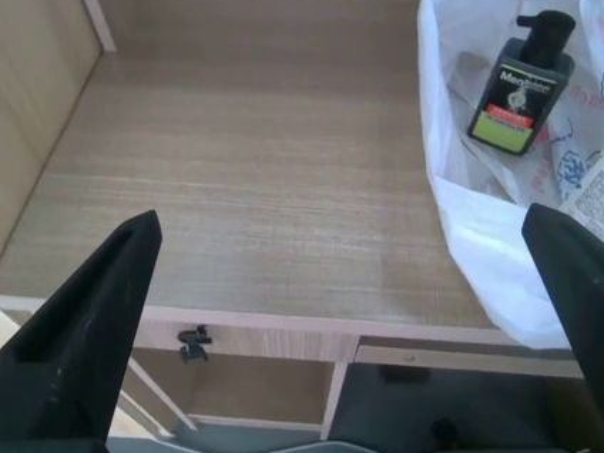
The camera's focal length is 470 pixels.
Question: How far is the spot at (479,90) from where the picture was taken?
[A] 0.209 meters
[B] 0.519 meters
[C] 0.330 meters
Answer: [B]

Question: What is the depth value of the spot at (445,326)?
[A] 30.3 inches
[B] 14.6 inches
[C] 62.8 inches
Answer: [B]

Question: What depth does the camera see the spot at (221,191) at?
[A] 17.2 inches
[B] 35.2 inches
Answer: [A]

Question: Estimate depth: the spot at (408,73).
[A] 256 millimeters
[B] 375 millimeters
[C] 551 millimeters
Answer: [C]

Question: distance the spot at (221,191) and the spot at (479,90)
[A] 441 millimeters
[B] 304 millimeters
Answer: [B]

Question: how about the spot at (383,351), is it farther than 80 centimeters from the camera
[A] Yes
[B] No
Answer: [B]

